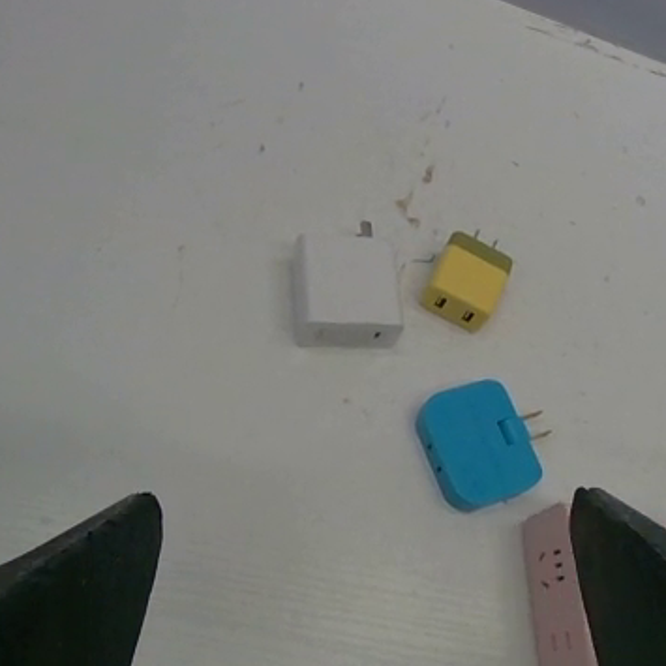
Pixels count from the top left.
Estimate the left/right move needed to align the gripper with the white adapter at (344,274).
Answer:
left by 1 inch
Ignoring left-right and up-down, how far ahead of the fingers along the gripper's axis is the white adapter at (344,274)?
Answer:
approximately 9 inches
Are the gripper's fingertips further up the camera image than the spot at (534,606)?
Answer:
yes
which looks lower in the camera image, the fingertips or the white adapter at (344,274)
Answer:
the fingertips
